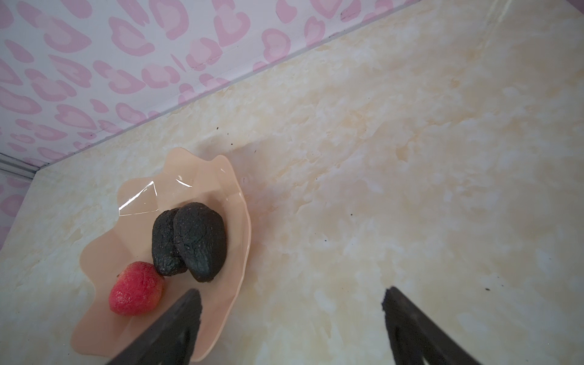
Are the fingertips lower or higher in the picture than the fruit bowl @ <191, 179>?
Lower.

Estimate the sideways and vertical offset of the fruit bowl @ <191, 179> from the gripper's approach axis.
Left by 14.3 cm, then down by 4.5 cm.

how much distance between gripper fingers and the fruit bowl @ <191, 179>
26.1 cm.

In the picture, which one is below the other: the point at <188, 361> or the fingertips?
The point at <188, 361>.

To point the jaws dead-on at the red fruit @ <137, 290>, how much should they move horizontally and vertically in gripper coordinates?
Left by 17.5 cm, then down by 12.3 cm.

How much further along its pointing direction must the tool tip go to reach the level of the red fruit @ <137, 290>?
9.9 cm.

